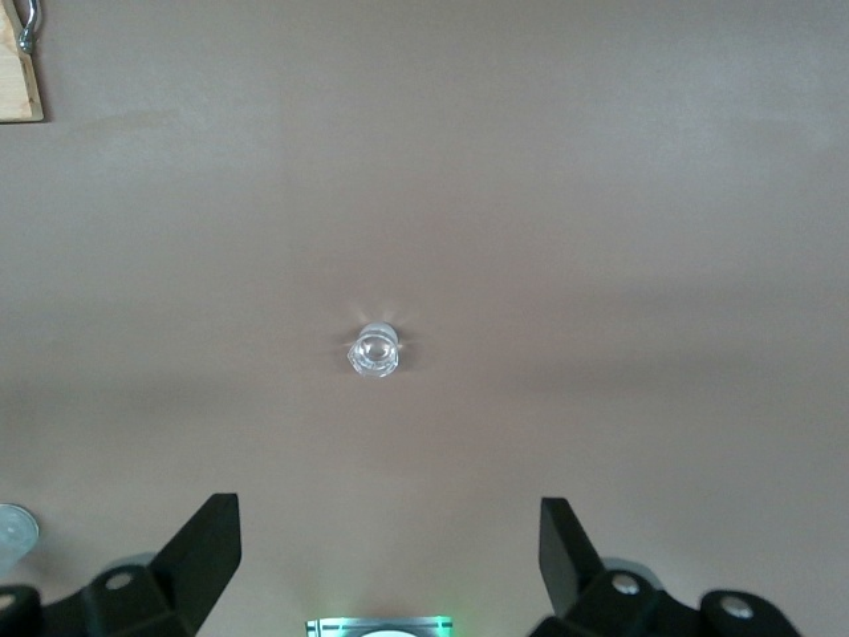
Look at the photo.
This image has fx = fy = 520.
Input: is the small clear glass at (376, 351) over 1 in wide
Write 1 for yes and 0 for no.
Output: 1
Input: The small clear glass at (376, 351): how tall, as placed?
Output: 1.8 in
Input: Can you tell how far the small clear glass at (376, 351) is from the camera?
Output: 22.2 in
